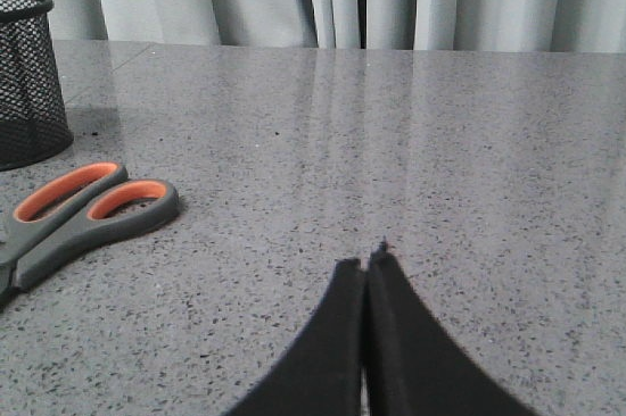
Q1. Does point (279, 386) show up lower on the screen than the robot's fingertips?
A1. Yes

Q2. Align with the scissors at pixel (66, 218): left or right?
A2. Left

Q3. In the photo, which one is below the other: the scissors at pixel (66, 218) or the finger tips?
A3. The finger tips

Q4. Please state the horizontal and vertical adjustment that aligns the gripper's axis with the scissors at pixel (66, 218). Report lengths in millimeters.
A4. Left: 151 mm, down: 62 mm

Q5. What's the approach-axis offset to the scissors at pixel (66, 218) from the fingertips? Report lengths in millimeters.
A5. 156 mm

